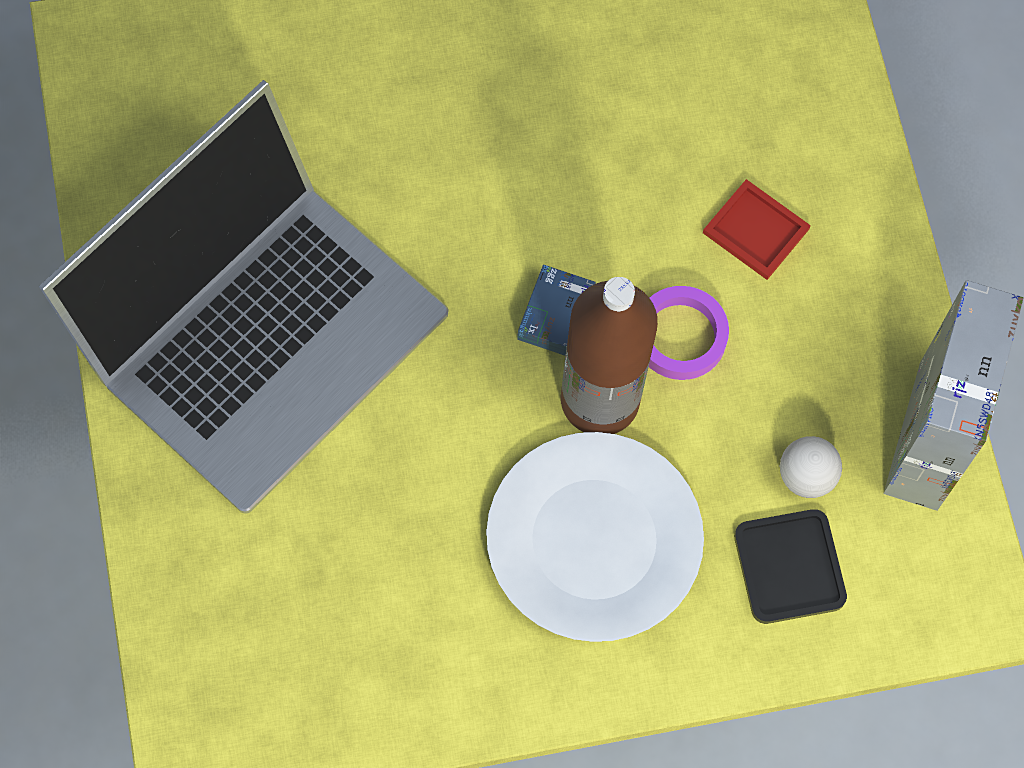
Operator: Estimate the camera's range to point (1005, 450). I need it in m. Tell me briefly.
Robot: That's 3.41 m.
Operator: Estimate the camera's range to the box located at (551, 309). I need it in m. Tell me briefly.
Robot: That's 2.45 m.
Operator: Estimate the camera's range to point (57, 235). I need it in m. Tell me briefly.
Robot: That's 3.49 m.
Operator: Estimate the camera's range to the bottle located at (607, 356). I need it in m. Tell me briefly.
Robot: That's 2.21 m.
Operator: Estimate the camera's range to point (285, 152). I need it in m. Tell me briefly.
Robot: That's 2.43 m.
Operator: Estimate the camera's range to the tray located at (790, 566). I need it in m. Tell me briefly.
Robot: That's 2.38 m.
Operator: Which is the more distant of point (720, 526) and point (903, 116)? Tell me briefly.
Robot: The more distant is point (903, 116).
